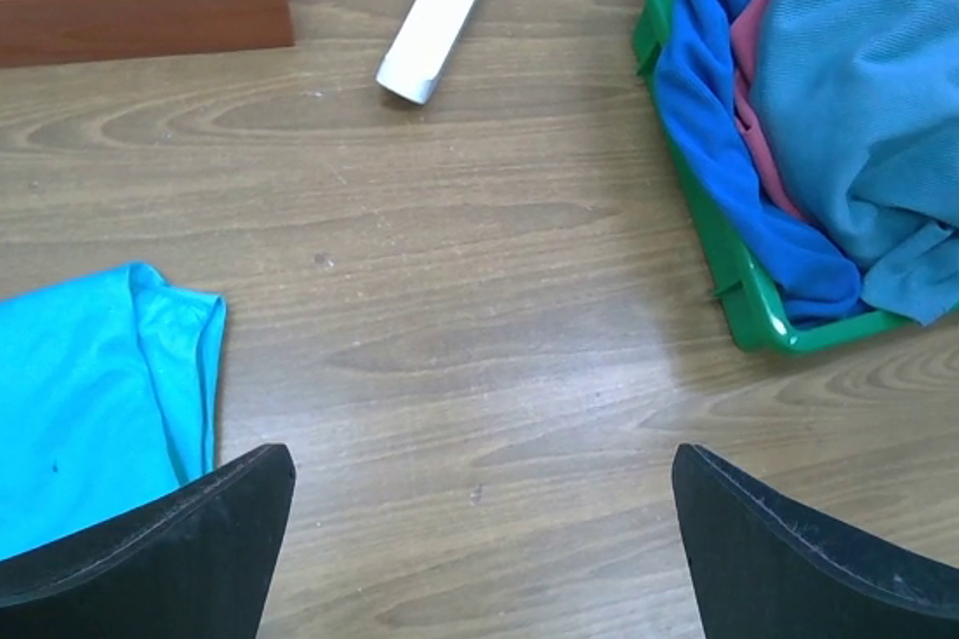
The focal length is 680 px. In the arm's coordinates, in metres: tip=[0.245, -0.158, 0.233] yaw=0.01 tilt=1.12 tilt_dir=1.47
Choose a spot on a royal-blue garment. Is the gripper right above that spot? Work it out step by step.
Royal-blue garment: pixel (82, 381)
Spot straight below the gripper: (412, 505)
Error right in the picture ~ -0.156 m
Error up in the picture ~ 0.054 m
Picture right, in the arm's axes = (cos(yaw), sin(yaw)) = (cos(0.01), sin(0.01)) = (1.000, 0.010)
Picture up, in the arm's axes = (-sin(yaw), cos(yaw)) = (-0.010, 1.000)
Move = error right * picture right + error up * picture up = -0.156 * (1.000, 0.010) + 0.054 * (-0.010, 1.000) = (-0.157, 0.052) m
Goal = tip + move = (0.245, -0.158) + (-0.157, 0.052) = (0.088, -0.106) m
Length of the move = sqrt((-0.157)**2 + 0.052**2) = 0.165 m
Lined up (within 0.02 m)? 0.165 >= 0.02, so no
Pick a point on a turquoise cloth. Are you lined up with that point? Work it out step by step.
Turquoise cloth: pixel (906, 99)
Spot straight below the gripper: (412, 505)
Error right in the picture ~ 0.218 m
Error up in the picture ~ 0.184 m
Picture right, in the arm's axes = (cos(yaw), sin(yaw)) = (cos(0.01), sin(0.01)) = (1.000, 0.010)
Picture up, in the arm's axes = (-sin(yaw), cos(yaw)) = (-0.010, 1.000)
Move = error right * picture right + error up * picture up = 0.218 * (1.000, 0.010) + 0.184 * (-0.010, 1.000) = (0.216, 0.186) m
Goal = tip + move = (0.245, -0.158) + (0.216, 0.186) = (0.461, 0.028) m
Length of the move = sqrt(0.216**2 + 0.186**2) = 0.285 m
Lined up (within 0.02 m)? 0.285 >= 0.02, so no
